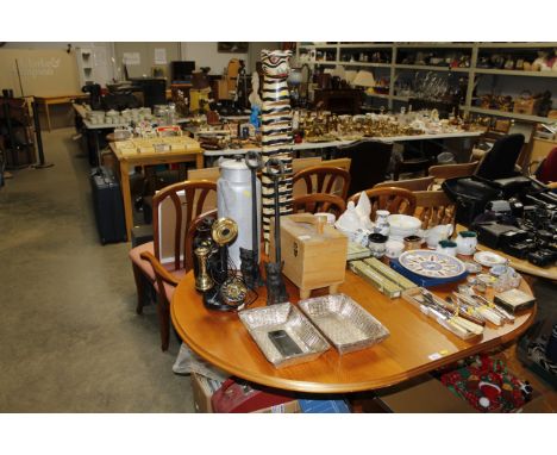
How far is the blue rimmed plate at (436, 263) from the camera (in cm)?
176.6
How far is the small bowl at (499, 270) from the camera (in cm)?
173.1
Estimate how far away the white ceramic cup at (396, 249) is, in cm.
184.6
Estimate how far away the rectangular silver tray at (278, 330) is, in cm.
141.9
